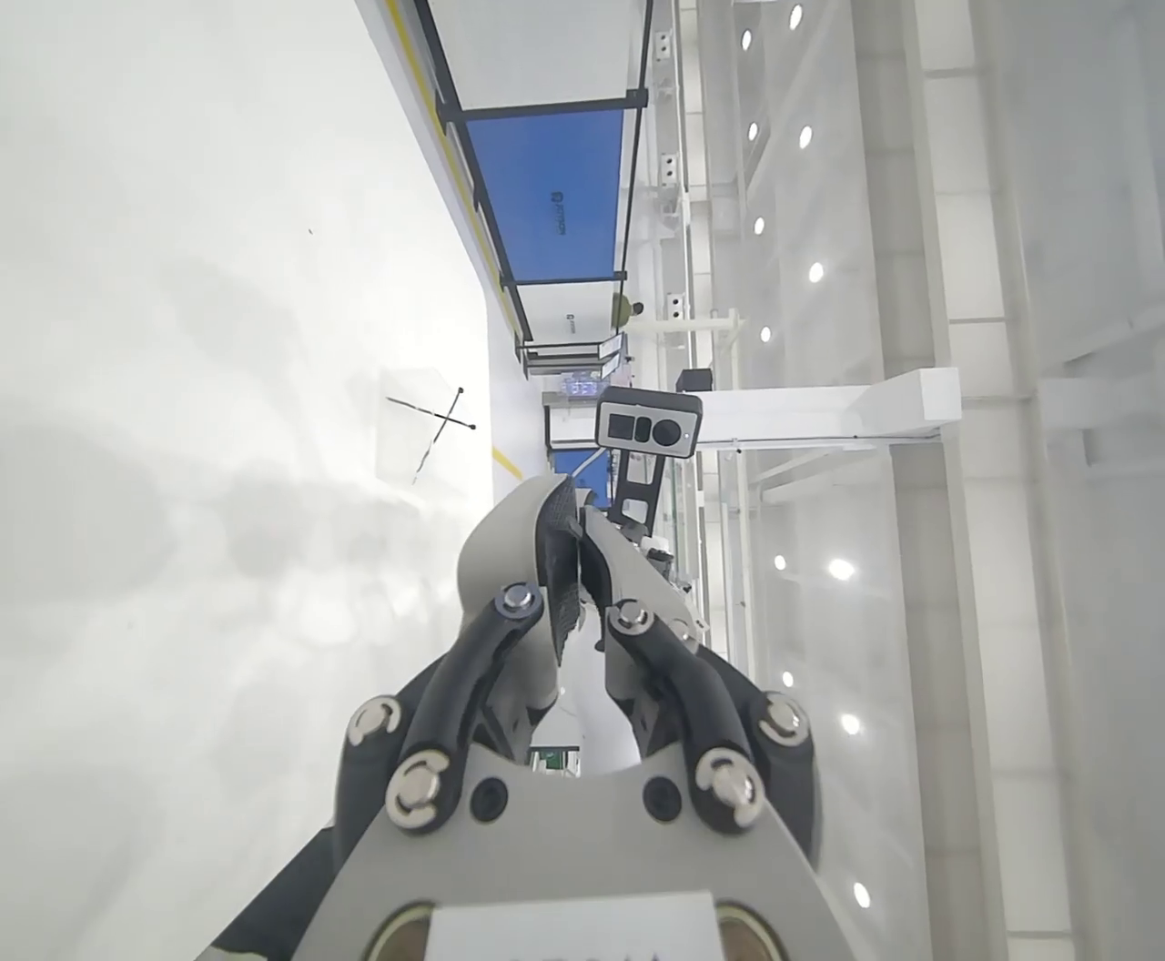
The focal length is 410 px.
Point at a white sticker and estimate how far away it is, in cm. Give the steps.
Position in the image: (657, 925)
Edge pixels: (430, 926), (716, 926)
Size in the image = 716 - 430 = 286 px
Actual size ≈ 3.8 cm
Distance = focal length × actual size / size in the image = 410 × 3.8 / 286 = 5.4 cm
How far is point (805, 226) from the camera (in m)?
3.918
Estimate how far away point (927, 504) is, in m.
3.124
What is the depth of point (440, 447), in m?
0.455
